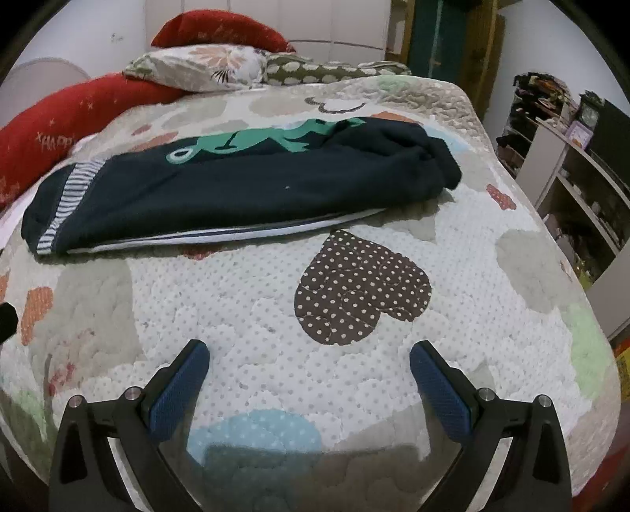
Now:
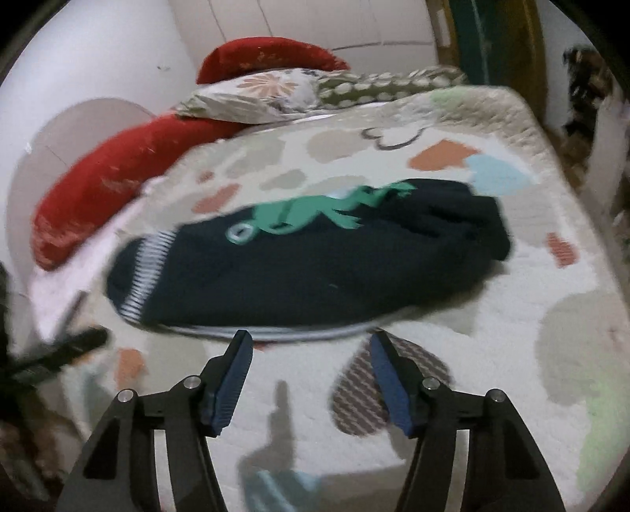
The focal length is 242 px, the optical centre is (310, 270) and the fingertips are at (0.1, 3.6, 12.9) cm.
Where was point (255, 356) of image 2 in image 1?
[193, 265]
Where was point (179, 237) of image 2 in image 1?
[112, 164]
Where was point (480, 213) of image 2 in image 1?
[433, 144]
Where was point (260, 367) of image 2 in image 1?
[201, 276]
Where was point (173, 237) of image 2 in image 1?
[106, 164]
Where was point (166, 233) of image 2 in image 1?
[98, 161]
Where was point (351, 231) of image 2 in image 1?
[302, 153]
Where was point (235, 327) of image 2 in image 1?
[170, 233]
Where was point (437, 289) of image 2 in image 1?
[395, 194]
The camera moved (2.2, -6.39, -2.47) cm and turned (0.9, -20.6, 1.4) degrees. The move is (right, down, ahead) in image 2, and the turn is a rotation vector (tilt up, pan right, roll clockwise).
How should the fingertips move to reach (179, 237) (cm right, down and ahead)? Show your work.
Same point in image 1: (112, 164)
Lens distortion: too large to triangulate
Depth ~ 26.5 cm
Right of the camera ~ -16.0 cm
Down from the camera ~ -4.1 cm
Offset = (right, down, depth) - fingertips = (-16.0, -4.1, 26.5) - (0.1, 3.6, 12.9) = (-16.1, -7.7, 13.6) cm
Between the fingers? no
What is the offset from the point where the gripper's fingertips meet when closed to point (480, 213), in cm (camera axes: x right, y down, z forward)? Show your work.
Same point in image 1: (433, 144)
Lens distortion: too large to triangulate
Depth ~ 14.5 cm
Right of the camera ~ 12.8 cm
Down from the camera ~ -4.3 cm
Offset = (right, down, depth) - fingertips = (12.8, -4.3, 14.5) - (0.1, 3.6, 12.9) = (12.7, -7.9, 1.6) cm
Between the fingers? no
